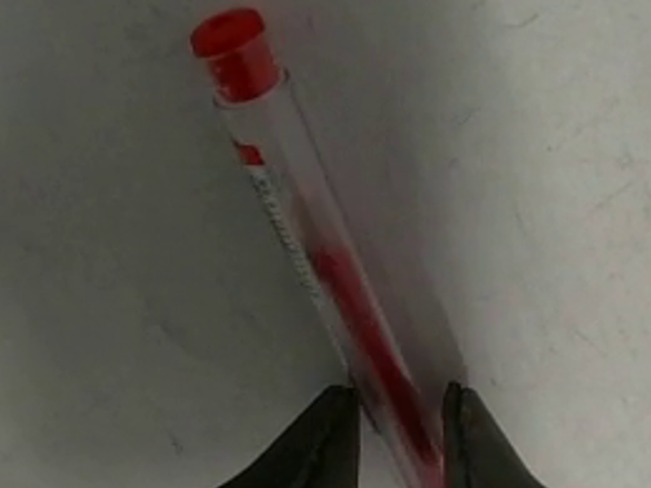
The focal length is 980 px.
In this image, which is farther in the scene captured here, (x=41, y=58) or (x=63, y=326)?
(x=63, y=326)

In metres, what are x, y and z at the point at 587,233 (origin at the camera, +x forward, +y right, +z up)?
(0.129, 0.035, 0.001)

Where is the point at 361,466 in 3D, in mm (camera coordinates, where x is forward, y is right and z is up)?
(159, 6, -36)

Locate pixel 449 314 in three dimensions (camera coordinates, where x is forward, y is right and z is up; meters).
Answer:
(0.138, 0.018, -0.010)

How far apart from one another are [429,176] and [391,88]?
1.3 centimetres

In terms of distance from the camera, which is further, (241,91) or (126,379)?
(126,379)

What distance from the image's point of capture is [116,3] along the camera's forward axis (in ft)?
0.37

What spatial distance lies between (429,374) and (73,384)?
2.08 inches

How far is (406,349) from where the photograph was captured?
0.14m

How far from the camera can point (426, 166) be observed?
123 mm

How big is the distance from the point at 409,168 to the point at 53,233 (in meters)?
0.05

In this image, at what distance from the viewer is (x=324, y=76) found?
117mm

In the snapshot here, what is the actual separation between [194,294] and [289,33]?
0.04 m

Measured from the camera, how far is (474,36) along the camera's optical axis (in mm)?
112

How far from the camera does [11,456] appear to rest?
16.0 cm

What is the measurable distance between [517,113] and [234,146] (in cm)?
3.4

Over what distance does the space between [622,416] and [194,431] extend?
67 millimetres

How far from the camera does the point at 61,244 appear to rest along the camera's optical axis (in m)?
0.13

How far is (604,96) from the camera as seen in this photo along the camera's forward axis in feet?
0.38

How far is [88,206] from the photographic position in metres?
0.13
